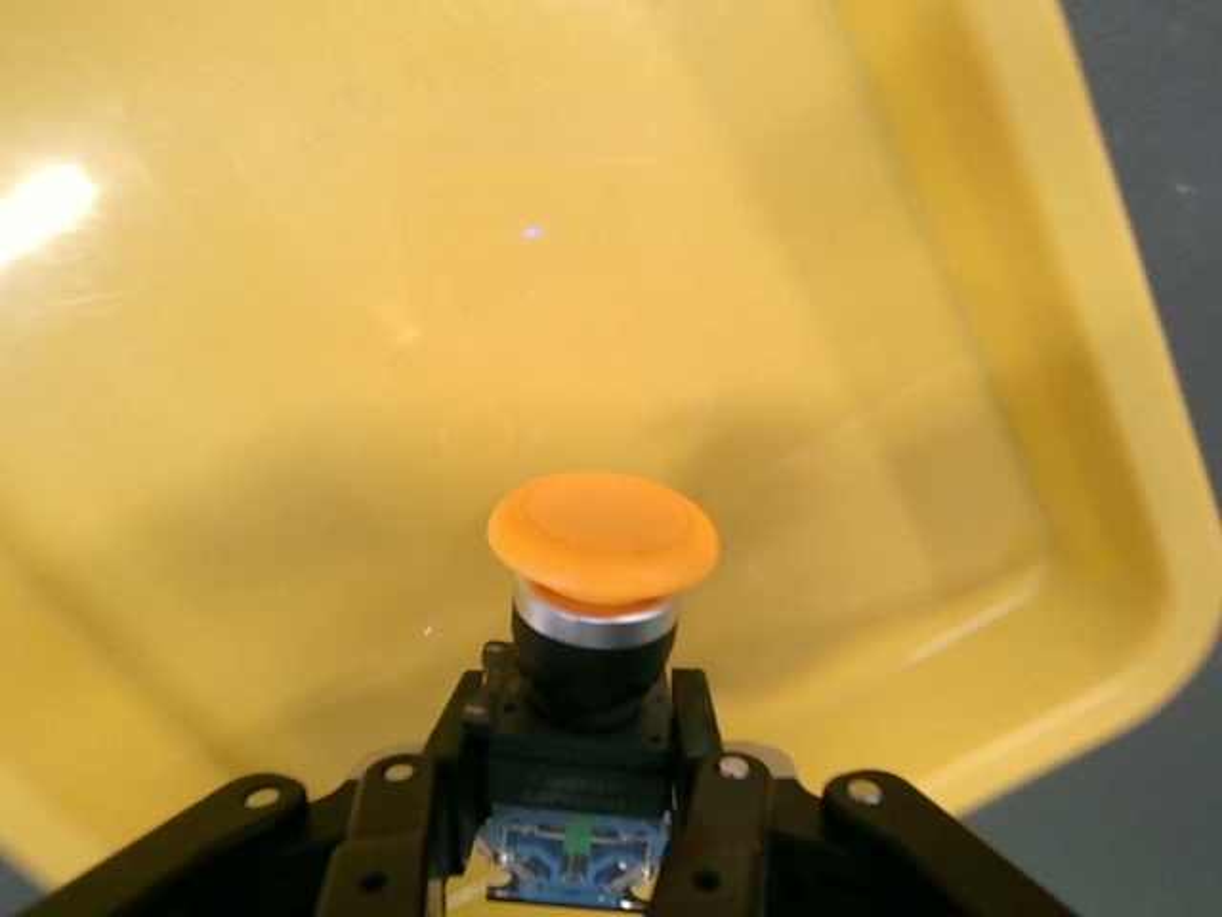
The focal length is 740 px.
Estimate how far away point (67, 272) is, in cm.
15.0
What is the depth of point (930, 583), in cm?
19.2
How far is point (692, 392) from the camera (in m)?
0.170
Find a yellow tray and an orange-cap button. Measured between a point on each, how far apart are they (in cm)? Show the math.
Yellow tray: pixel (358, 268), depth: about 15.5 cm
Orange-cap button: pixel (604, 539), depth: about 12.4 cm
Gap in the image plane: about 7.5 cm
Depth gap = 15.5 - 12.4 = 3.1 cm
Total distance = sqrt(gap in the image plane^2 + depth gap^2) = sqrt(7.5^2 + 3.1^2) = 8.1 cm
